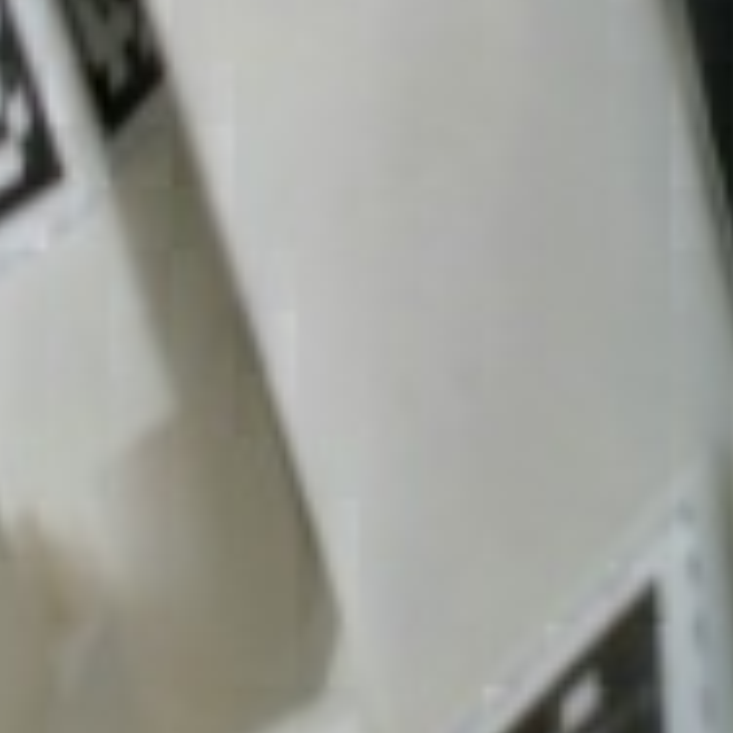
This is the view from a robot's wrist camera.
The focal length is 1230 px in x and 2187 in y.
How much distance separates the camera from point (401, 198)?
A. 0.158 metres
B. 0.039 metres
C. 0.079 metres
C
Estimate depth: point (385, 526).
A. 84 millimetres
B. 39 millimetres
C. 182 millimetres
A
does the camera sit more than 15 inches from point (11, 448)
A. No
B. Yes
A
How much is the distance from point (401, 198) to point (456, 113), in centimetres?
0.5 centimetres
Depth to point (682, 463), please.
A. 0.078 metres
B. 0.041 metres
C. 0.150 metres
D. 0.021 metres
A
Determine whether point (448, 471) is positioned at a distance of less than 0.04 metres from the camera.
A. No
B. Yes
A
